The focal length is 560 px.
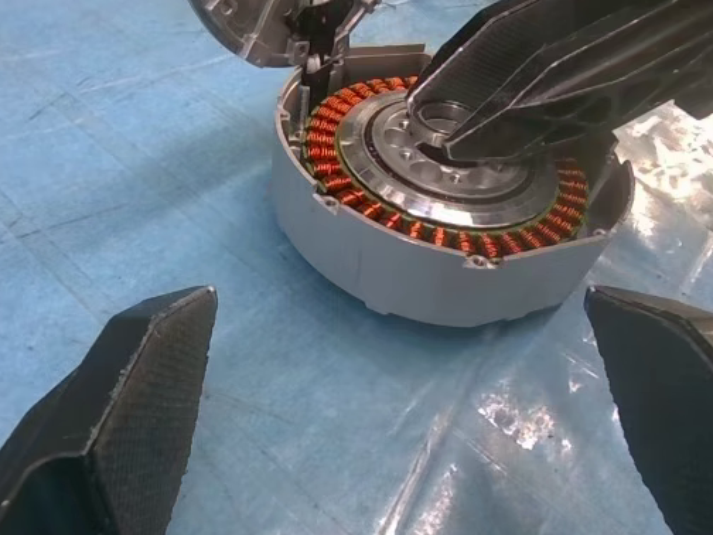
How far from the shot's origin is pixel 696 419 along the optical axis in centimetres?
7.3

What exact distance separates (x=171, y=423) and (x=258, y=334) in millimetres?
55

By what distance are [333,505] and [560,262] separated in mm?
71

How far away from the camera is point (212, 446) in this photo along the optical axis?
0.381 feet

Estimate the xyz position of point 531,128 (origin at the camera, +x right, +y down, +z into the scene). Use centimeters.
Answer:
(4.3, -3.4, 13.7)

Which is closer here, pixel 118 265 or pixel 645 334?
pixel 645 334

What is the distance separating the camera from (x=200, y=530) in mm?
105

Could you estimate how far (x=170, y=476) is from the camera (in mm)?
81

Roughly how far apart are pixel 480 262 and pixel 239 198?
78mm

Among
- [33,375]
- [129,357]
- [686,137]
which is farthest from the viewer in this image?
[686,137]

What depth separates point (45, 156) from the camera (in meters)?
0.162

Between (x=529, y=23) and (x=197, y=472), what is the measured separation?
13.6 cm

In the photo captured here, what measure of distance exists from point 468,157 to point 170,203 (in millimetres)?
83

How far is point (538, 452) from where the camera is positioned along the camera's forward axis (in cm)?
12.7

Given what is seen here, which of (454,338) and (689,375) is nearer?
(689,375)

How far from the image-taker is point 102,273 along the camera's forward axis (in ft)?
0.455

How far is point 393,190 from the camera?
0.134m

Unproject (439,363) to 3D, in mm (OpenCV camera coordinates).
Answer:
(21, 24, 139)

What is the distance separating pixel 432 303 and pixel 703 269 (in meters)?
0.105

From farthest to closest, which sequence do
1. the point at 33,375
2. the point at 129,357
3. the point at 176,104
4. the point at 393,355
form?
the point at 176,104 → the point at 393,355 → the point at 33,375 → the point at 129,357

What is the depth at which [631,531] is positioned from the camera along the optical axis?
0.117 m

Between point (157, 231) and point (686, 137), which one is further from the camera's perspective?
point (686, 137)

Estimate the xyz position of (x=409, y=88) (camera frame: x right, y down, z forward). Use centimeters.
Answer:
(1.5, -5.0, 15.8)
